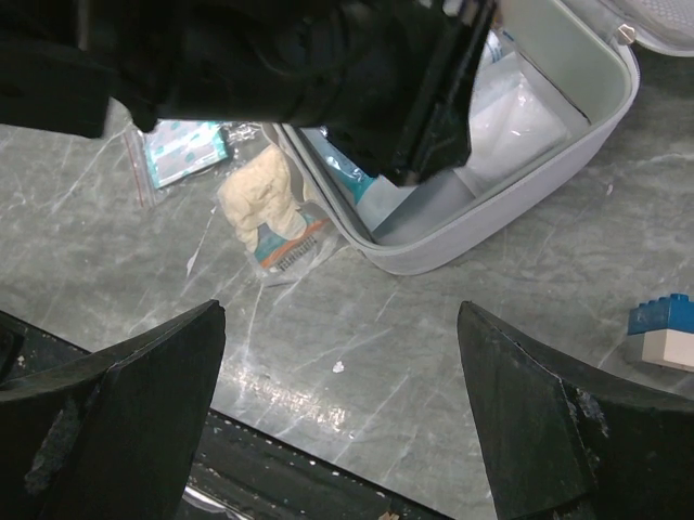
<question>Tell the distance of the fingers tips to the blue toy brick.
(A) 14 cm
(B) 22 cm</question>
<answer>(B)</answer>
